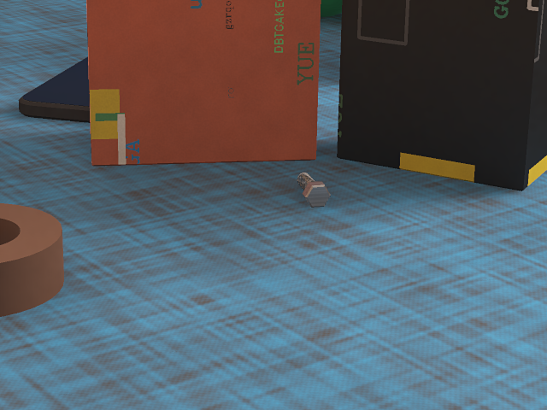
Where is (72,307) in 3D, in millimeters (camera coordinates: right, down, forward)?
(-67, 34, 456)

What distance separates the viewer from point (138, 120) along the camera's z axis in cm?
59.2

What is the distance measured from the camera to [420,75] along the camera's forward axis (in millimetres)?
581

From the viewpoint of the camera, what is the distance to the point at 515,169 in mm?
573

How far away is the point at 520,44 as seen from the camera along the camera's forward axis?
1.823ft

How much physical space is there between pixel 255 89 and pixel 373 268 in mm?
133

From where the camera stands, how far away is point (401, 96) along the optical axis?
1.931 feet

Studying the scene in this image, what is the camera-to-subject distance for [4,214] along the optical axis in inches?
19.04

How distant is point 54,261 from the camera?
46.1 centimetres

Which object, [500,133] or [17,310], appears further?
[500,133]

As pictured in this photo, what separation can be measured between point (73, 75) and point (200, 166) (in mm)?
143

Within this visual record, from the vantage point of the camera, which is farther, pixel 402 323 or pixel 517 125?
pixel 517 125

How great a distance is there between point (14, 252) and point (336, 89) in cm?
31.0

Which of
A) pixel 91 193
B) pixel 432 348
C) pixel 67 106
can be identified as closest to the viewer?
pixel 432 348

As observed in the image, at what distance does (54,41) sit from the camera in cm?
81.9

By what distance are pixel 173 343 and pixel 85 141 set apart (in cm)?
22.0

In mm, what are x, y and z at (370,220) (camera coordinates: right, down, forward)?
(38, 6, 539)
